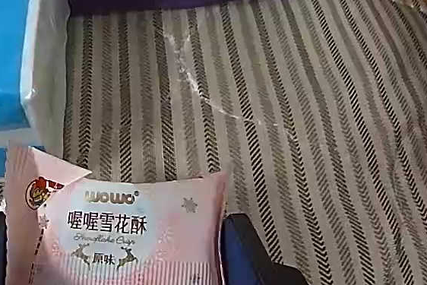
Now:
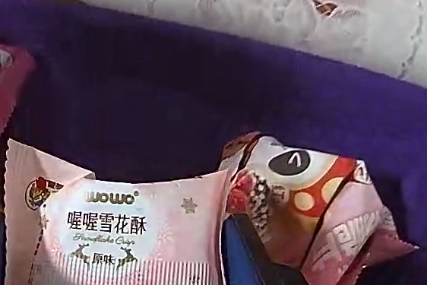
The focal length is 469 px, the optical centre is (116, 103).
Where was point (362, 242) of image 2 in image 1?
out of view
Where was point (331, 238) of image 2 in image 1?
out of view
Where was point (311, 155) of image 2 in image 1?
out of view
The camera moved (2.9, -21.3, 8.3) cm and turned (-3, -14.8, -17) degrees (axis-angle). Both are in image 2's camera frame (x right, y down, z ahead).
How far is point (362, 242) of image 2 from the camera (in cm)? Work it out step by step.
Match in image 1: out of view, so can't triangulate
Estimated depth: about 13.7 cm
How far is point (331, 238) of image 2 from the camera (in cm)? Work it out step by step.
Match in image 1: out of view, so can't triangulate
Estimated depth: about 13.9 cm
